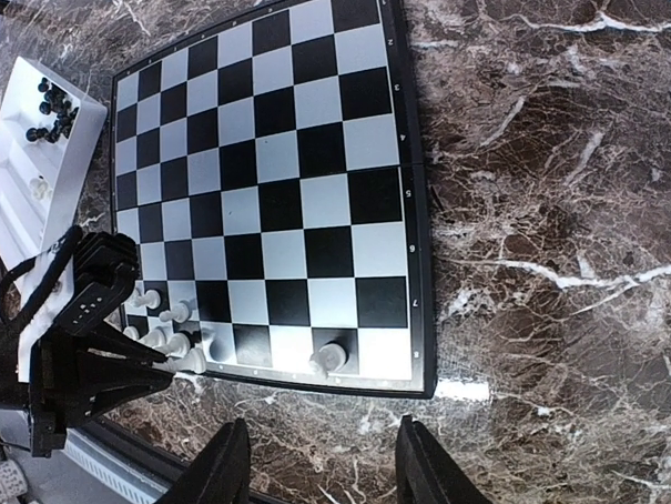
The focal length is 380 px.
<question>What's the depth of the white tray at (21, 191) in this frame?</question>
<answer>408 mm.</answer>
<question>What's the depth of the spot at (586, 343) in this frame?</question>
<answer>196 mm.</answer>
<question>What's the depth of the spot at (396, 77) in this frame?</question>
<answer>211 mm.</answer>
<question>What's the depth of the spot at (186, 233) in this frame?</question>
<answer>275 mm.</answer>
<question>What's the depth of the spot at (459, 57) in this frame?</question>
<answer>211 mm.</answer>
